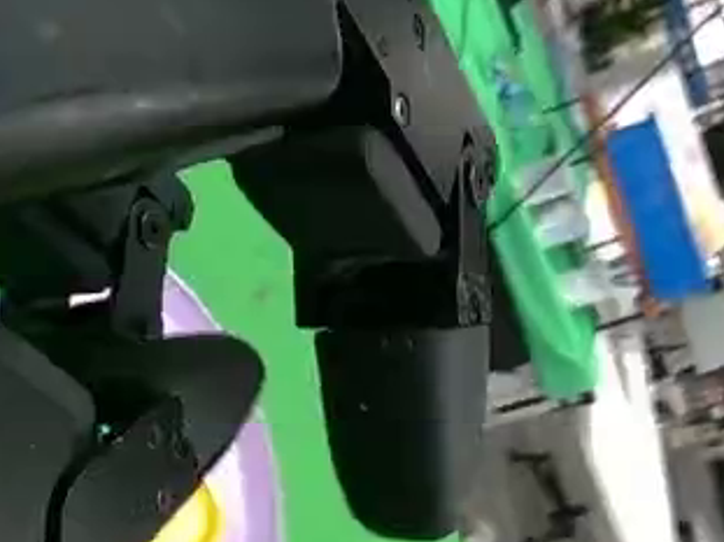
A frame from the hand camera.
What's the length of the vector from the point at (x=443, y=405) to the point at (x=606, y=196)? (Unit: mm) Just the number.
1093

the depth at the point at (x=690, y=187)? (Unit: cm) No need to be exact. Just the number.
120

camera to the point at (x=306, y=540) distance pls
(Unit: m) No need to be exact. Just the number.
0.52

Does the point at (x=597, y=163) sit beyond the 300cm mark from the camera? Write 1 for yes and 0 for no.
0

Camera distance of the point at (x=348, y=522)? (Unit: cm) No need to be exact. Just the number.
58

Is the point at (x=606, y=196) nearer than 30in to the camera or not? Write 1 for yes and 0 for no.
0

